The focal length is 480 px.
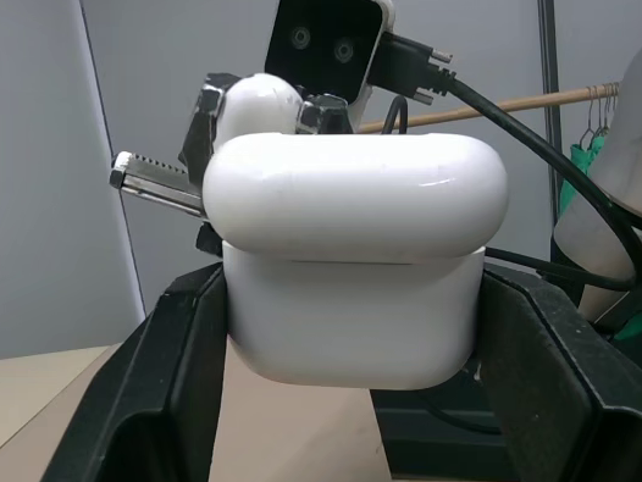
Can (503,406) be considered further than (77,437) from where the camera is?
Yes

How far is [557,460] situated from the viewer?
65 millimetres

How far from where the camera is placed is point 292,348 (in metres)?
0.092

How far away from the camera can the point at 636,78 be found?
259 mm

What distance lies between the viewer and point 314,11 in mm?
188

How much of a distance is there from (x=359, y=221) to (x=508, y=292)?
2.9 centimetres

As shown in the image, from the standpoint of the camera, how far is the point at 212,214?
0.078 meters

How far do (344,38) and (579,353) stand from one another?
15.9 centimetres

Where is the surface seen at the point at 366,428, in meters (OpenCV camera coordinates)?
(0.040, 0.164, 0.414)

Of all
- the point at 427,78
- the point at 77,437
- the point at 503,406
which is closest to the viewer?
the point at 77,437

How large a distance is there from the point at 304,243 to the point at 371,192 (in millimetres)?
13

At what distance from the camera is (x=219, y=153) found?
0.258 ft

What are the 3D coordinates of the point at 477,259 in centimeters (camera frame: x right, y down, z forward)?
(2.8, 0.3, 8.7)

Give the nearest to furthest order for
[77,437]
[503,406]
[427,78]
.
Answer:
1. [77,437]
2. [503,406]
3. [427,78]

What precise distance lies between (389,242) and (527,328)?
0.98 inches

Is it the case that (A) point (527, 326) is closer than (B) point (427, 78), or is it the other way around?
(A) point (527, 326)

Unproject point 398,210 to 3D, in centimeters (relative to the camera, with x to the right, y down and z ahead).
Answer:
(1.2, -0.5, 7.4)

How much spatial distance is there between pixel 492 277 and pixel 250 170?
4.8 centimetres

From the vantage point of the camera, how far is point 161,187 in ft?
0.500

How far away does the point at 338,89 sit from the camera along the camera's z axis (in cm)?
19.7

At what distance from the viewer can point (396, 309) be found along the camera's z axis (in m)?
0.088

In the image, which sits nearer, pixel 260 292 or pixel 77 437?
pixel 77 437
